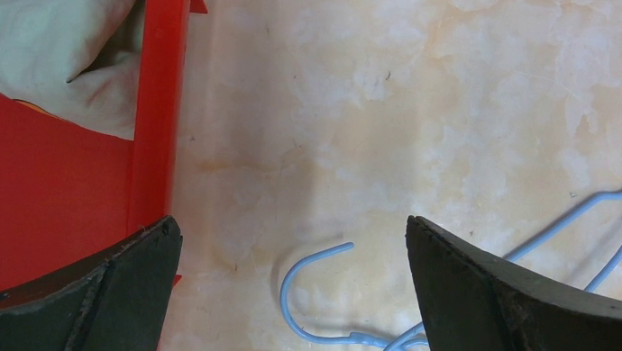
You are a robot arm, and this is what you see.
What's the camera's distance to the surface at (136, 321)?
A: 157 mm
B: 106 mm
B
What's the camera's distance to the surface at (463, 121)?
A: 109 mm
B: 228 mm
B
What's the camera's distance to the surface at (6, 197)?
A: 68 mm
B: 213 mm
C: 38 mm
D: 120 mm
B
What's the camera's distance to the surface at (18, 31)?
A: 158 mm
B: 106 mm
A
